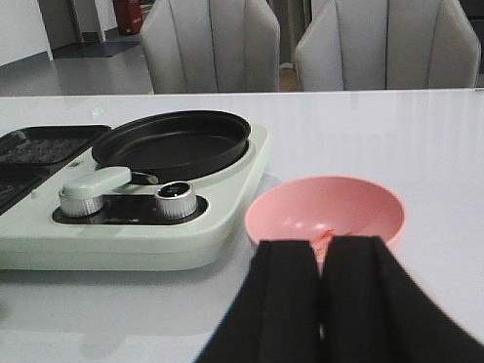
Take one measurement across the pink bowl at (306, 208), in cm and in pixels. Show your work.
Actual span: about 13.3 cm
Opposite edges: (247, 231), (402, 204)
Apparent span = sqrt((402 - 247)^2 + (231 - 204)^2) = 157 px
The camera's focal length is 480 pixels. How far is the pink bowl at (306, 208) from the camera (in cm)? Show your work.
Depth = focal length * actual span / apparent span = 480 * 13.3 / 157 = 40.7 cm
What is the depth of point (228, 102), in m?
0.885
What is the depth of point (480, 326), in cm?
35.3
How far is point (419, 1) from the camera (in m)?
1.292
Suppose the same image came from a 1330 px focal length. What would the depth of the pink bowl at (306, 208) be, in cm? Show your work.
Depth = focal length * actual span / apparent span = 1330 * 13.3 / 157 = 112.7 cm
